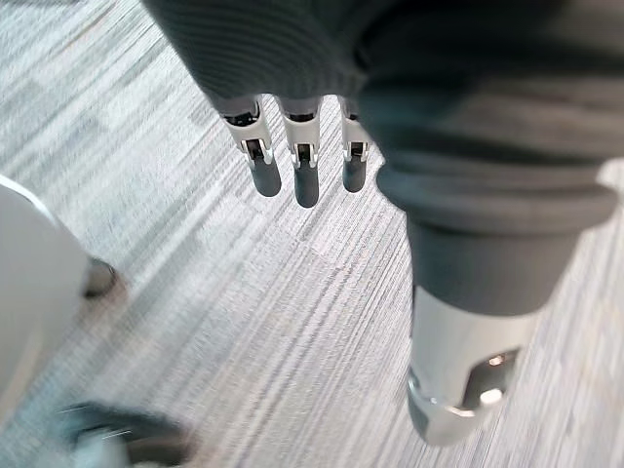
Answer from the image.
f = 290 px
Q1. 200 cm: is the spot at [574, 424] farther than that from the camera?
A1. no

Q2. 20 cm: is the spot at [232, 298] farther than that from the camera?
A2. yes

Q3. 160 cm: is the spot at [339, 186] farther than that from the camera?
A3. no

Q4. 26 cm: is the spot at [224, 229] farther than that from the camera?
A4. yes

